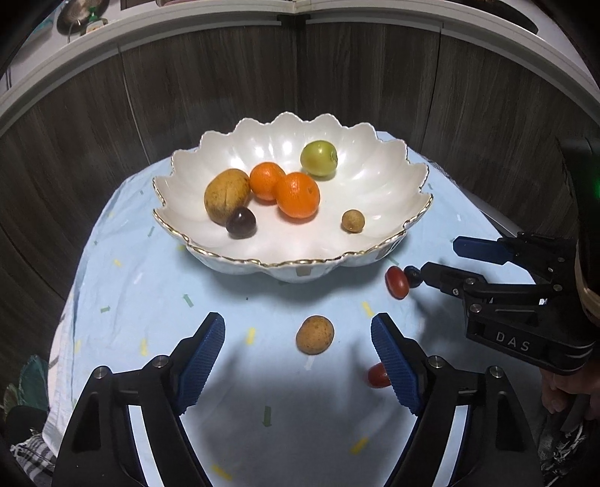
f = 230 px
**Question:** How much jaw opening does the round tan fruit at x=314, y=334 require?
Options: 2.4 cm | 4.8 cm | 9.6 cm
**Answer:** 2.4 cm

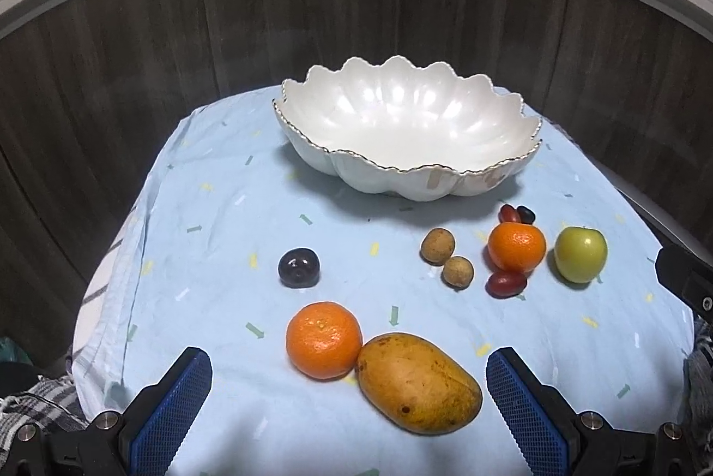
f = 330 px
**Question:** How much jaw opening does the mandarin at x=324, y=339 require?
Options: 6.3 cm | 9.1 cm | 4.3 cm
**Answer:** 4.3 cm

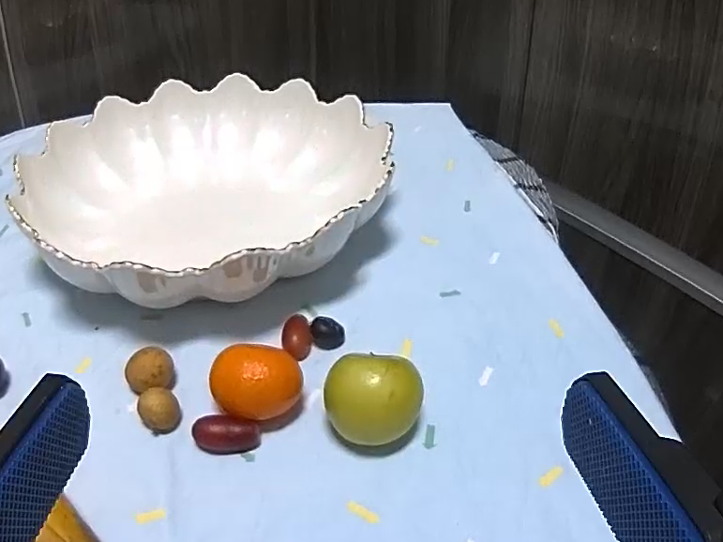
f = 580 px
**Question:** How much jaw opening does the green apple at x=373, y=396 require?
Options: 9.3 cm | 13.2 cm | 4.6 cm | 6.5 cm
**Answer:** 4.6 cm

